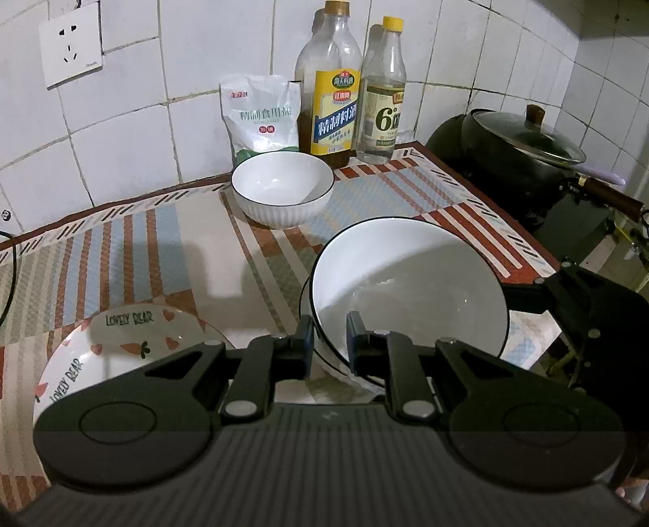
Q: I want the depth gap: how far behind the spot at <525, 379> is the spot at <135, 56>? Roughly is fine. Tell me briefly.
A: by 20cm
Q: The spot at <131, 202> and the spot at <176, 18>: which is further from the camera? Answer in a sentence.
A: The spot at <131, 202> is the farther one.
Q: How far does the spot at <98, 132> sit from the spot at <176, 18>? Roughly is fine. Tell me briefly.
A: approx 18cm
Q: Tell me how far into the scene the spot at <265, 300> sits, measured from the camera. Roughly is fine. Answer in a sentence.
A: The spot at <265, 300> sits about 29cm away.
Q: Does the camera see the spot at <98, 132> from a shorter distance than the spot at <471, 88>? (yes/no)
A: Yes.
